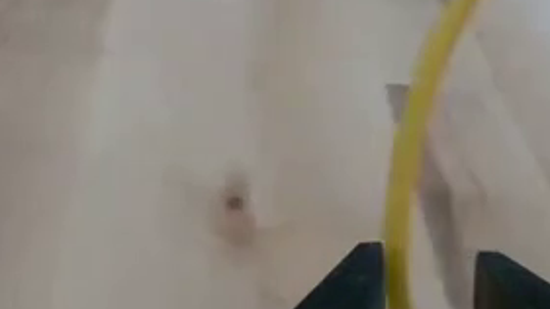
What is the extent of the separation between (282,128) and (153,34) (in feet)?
0.19

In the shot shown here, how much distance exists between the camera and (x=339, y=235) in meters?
0.16

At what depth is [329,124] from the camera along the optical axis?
19.3cm

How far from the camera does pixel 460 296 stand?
152 mm

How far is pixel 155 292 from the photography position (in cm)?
14.5

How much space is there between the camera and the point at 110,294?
0.472ft

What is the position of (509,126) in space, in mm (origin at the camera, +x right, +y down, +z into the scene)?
(78, -9, 202)

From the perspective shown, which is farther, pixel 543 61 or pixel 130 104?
pixel 543 61

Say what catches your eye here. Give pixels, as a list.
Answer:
- cord (417, 145)

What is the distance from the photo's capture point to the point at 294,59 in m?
0.21

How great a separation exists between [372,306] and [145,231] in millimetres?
88

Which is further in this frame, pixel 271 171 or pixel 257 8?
pixel 257 8

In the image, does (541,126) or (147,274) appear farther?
(541,126)

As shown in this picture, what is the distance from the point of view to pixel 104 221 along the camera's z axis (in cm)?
15.8

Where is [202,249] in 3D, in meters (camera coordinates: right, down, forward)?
(-0.017, 0.023, 0.155)

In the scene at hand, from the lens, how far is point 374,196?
0.17 metres

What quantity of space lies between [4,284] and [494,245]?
118 mm
